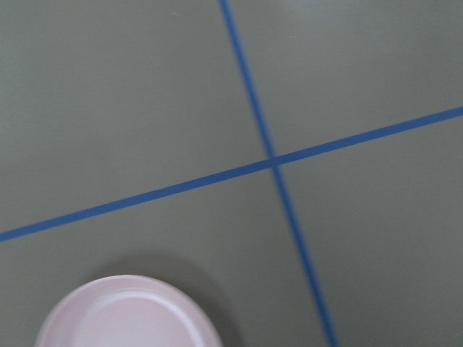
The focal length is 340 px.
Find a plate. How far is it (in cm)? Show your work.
Pixel: (126, 310)
Opposite edges: (52, 310), (202, 310)
Size in pixels = 202 − 52 = 150 px
True size ≈ 16.0 cm
Depth = focal length × true size ÷ size in pixels = 340 × 16.0 ÷ 150 = 36.3 cm
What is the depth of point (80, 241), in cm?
38.9
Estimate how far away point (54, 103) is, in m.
0.407
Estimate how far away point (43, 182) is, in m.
0.398
